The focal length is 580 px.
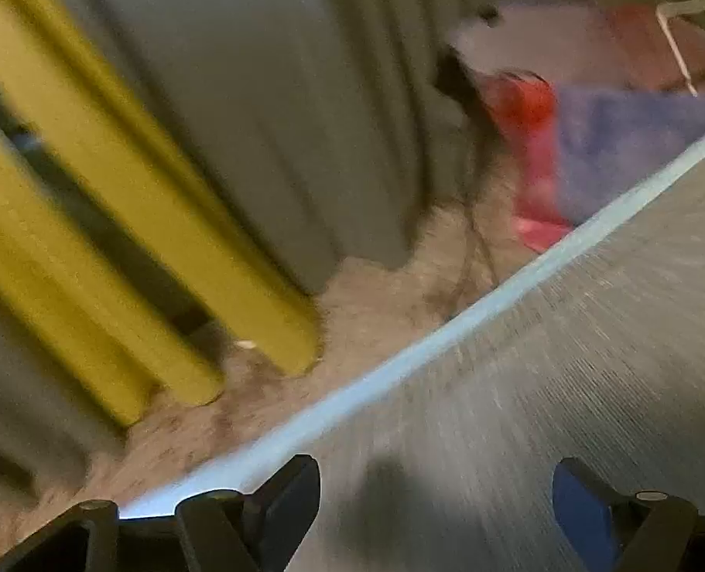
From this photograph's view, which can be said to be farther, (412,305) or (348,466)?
(412,305)

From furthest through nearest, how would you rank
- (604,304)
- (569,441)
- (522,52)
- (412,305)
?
(412,305) → (522,52) → (604,304) → (569,441)

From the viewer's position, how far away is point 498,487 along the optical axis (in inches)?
6.53

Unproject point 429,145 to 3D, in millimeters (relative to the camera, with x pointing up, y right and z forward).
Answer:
(230, 122, 924)

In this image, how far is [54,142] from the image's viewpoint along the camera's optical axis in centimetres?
70.2

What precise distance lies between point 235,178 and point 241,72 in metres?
0.173

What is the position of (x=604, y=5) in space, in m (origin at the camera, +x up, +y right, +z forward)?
(0.448, 0.374, 0.768)

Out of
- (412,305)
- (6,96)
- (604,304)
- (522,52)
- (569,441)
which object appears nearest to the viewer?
(569,441)

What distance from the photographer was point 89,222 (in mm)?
830

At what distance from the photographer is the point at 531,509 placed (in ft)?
0.510

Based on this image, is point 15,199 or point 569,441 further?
point 15,199

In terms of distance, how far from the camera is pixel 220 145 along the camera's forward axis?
33.93 inches

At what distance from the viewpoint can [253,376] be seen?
38.95 inches

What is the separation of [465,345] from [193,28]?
714mm

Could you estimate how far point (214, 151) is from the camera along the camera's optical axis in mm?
865

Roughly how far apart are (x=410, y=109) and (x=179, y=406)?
663 mm

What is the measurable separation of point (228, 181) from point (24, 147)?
13.07 inches

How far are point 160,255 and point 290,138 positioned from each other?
26.2 cm

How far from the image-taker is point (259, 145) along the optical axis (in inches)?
34.26

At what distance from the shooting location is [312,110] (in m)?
0.847

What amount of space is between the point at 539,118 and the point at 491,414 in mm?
615

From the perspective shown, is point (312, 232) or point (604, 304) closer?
point (604, 304)

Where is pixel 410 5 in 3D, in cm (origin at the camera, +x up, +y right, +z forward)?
(42.5, 7.5, 80.2)
